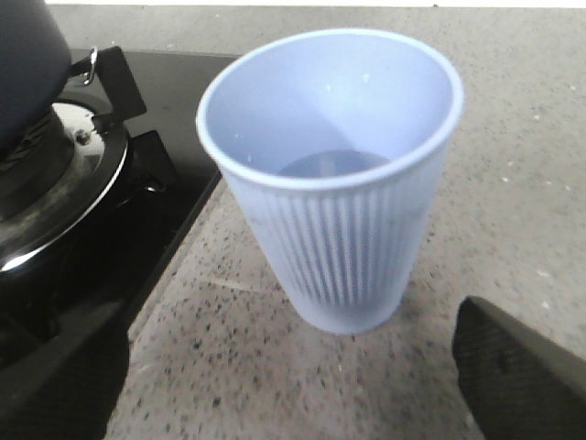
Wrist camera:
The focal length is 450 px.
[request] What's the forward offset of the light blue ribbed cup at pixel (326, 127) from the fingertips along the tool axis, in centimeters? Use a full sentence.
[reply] Projected onto the approach axis, the distance from the fingertips to the light blue ribbed cup at pixel (326, 127) comes to 8.5 centimeters.
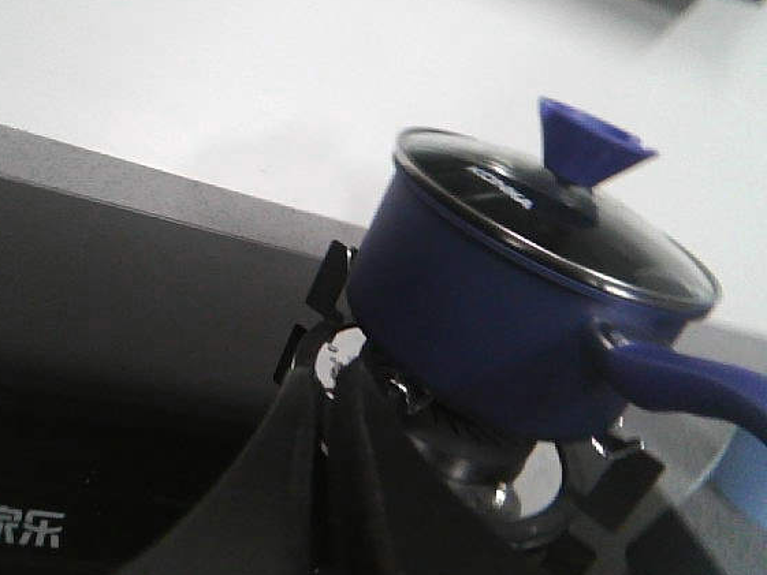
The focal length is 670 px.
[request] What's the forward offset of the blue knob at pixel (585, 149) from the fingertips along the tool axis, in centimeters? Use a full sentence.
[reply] Projected onto the approach axis, the distance from the fingertips to the blue knob at pixel (585, 149) comes to 19.7 centimeters.
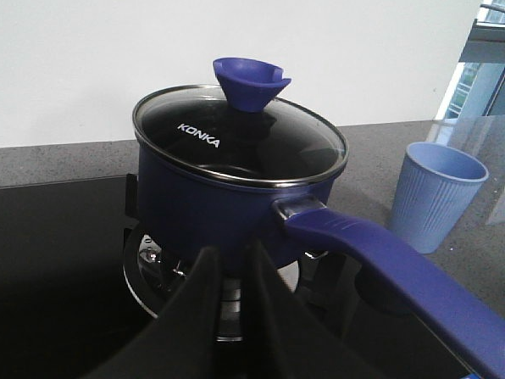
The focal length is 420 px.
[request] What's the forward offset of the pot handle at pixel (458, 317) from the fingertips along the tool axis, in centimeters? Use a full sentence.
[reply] Projected onto the approach axis, the distance from the fingertips to the pot handle at pixel (458, 317) comes to 4.1 centimeters.
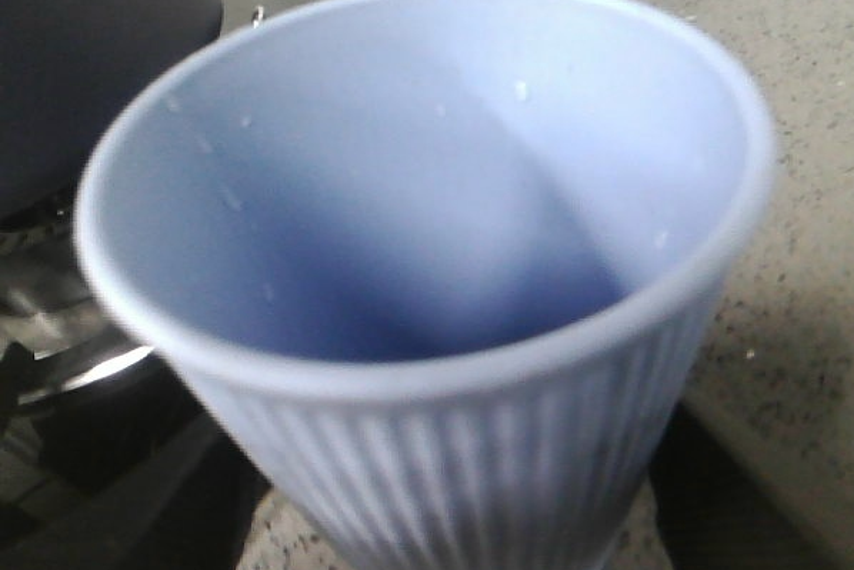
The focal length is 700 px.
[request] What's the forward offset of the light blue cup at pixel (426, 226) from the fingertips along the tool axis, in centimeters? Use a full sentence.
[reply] Projected onto the approach axis, the distance from the fingertips to the light blue cup at pixel (426, 226) comes to 2.8 centimeters.
